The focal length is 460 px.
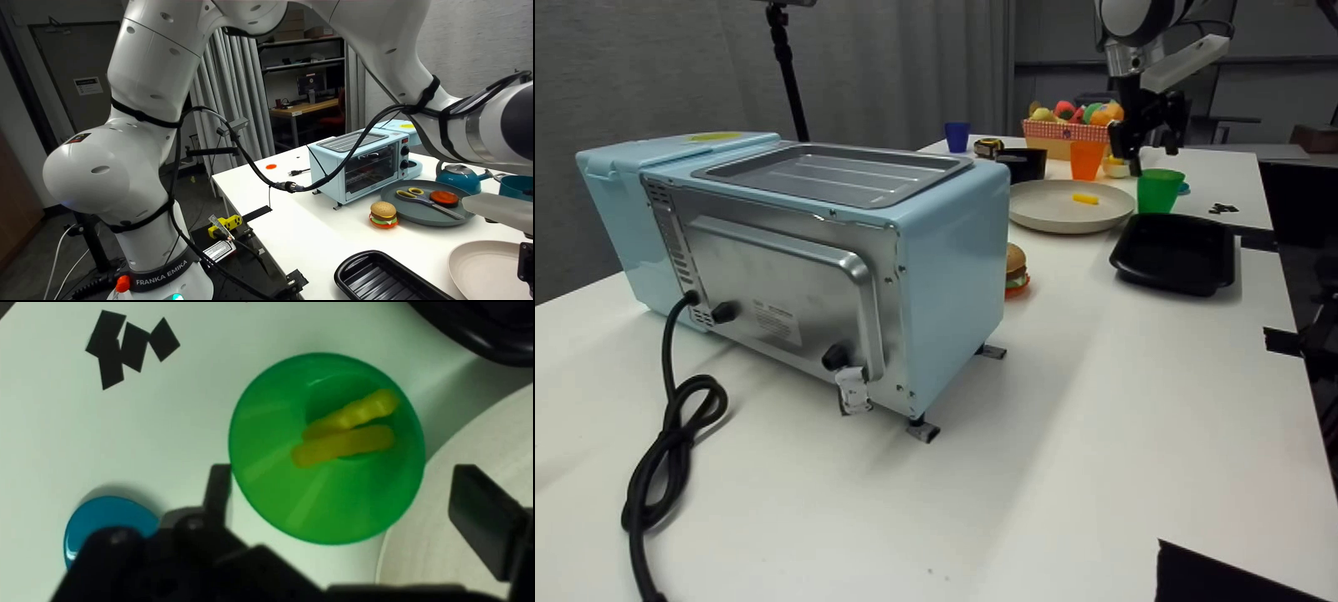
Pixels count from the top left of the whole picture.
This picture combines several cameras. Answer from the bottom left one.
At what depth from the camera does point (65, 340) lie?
298 mm

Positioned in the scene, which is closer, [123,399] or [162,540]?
[162,540]

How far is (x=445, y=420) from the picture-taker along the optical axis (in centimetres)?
23.6

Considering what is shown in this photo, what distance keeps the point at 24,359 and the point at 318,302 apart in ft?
0.687

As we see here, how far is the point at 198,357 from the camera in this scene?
271 millimetres

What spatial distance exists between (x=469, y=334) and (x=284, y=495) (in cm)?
10.5

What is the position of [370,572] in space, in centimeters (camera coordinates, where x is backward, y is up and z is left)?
(-26.7, -6.8, -5.9)

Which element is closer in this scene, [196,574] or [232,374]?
[196,574]

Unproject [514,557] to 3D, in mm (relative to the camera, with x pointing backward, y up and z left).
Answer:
(-130, -29, -68)

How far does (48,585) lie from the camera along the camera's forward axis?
351 mm

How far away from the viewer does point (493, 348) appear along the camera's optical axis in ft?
0.641

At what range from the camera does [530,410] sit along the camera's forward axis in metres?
0.205

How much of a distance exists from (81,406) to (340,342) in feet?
0.587

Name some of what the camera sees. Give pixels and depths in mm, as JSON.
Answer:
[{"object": "green cup", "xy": [266, 449], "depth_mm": 200}]

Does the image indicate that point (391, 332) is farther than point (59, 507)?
No

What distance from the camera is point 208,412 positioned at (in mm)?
277

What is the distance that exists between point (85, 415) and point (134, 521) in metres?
0.079

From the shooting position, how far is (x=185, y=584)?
0.119 m
